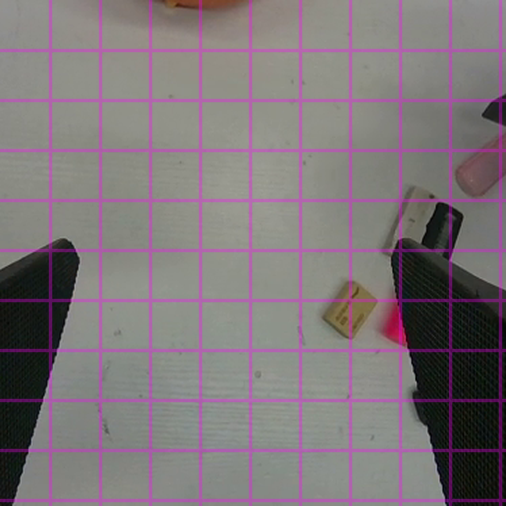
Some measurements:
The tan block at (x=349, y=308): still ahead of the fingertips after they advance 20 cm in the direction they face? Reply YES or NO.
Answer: NO
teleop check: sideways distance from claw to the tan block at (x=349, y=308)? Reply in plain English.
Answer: 7.0 cm right.
